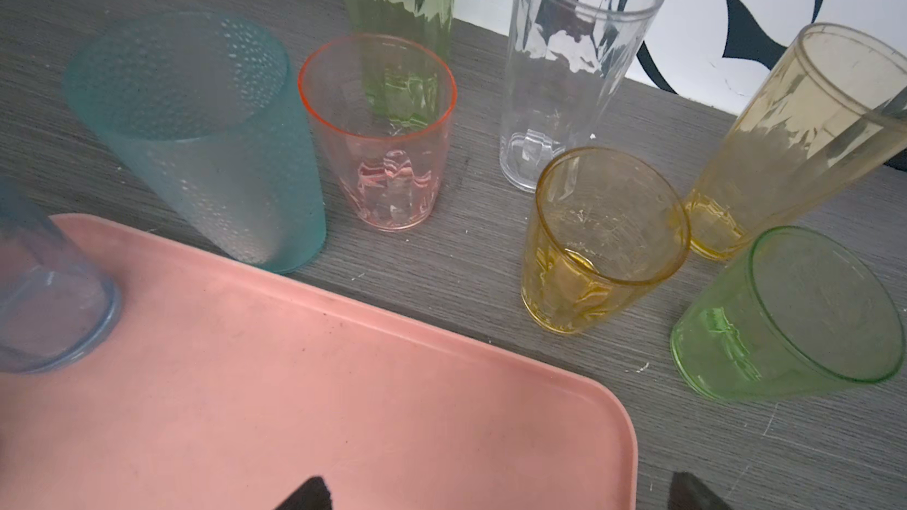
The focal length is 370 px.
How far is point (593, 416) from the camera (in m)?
0.23
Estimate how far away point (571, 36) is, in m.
0.20
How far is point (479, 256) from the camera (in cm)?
27.1
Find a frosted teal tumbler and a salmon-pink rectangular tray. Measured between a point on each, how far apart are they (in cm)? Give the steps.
Frosted teal tumbler: at (180, 87), depth ≈ 18.3 cm
Salmon-pink rectangular tray: at (253, 383), depth ≈ 20.6 cm
Offset in the image plane ≈ 14.6 cm
Depth offset = 20.6 − 18.3 = 2.3 cm
Total distance = √(offset in the image plane² + depth offset²) = √(14.6² + 2.3²) = 14.8 cm
